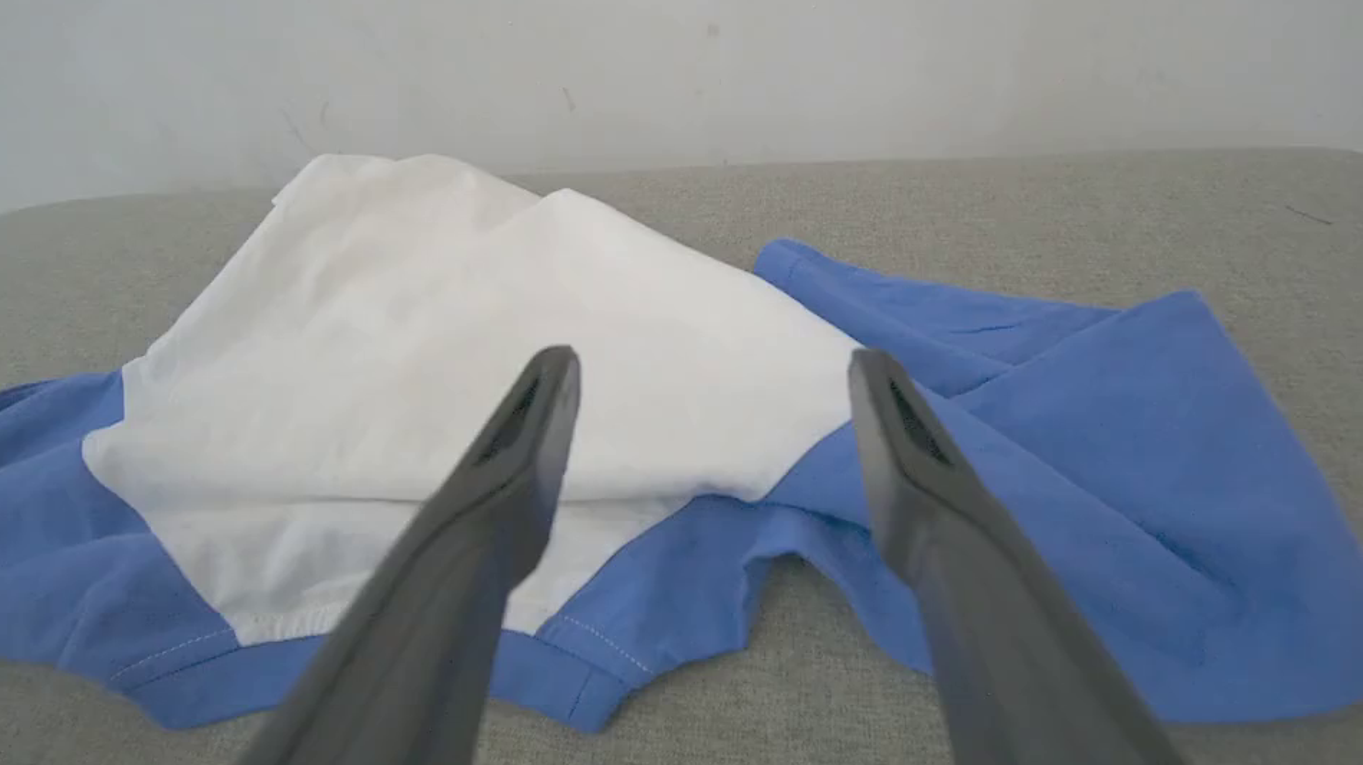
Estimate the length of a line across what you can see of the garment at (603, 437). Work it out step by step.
Physical span ≈ 19.6 cm
Edges: (602, 725), (605, 207)
Span in pixels = √((605 - 602)² + (725 - 207)²) = 518 px
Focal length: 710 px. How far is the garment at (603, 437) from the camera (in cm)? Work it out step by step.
Distance = focal length × physical span / span in pixels = 710 × 19.6 / 518 = 26.9 cm
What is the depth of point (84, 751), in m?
0.205
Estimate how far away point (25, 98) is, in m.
0.657
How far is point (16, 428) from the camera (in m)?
0.297
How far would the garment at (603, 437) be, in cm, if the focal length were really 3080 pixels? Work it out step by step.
Distance = focal length × physical span / span in pixels = 3080 × 19.6 / 518 = 116.5 cm
